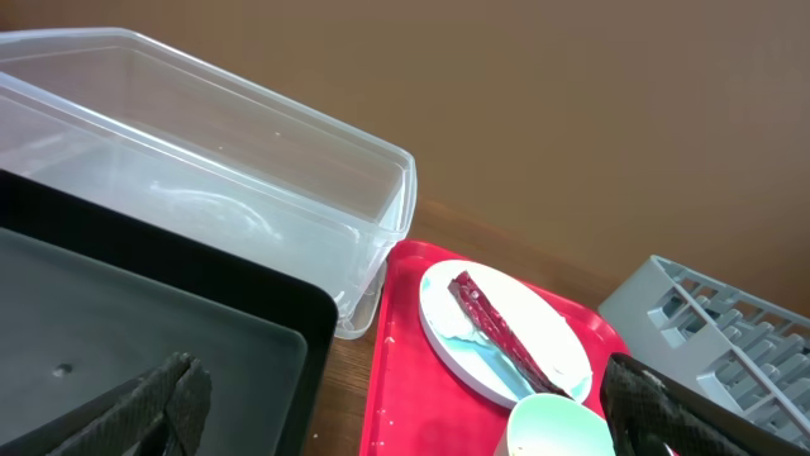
Query: Would the plate at <476, 361> have to move left to line up with the gripper?
A: No
B: Yes
Result: B
Query: Should the gripper translate right or left in the image frame to decrease separation from the pale green bowl at <554, 428>?
A: left
B: right
Result: B
Query: As seen in this image, should the gripper go up or down to move away from the pale green bowl at <554, 428>?
A: down
B: up
Result: B
